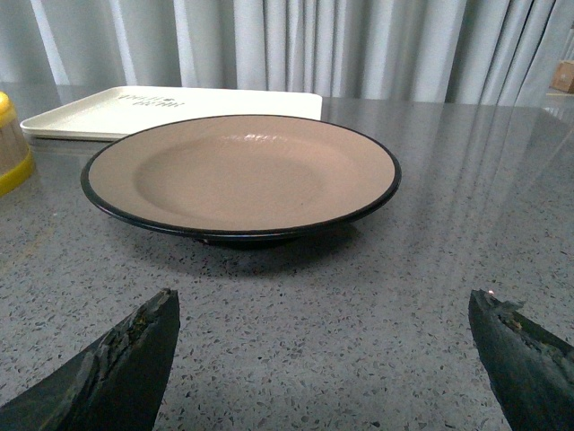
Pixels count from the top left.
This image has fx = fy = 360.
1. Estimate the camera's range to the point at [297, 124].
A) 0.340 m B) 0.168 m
A) 0.340 m
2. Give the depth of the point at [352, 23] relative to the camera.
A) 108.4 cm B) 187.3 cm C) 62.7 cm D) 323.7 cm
C) 62.7 cm
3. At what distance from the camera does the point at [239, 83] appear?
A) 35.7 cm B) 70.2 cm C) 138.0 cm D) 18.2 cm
B) 70.2 cm
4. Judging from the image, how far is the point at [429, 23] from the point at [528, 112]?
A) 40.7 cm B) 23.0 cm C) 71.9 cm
B) 23.0 cm
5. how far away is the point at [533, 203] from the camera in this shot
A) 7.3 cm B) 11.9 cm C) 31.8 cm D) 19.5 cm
C) 31.8 cm
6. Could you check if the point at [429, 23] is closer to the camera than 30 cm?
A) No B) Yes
A) No
